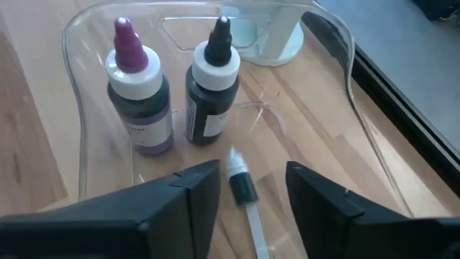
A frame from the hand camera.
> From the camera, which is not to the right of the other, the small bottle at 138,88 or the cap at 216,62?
the small bottle
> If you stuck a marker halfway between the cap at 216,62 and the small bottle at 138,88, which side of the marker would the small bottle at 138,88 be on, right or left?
left
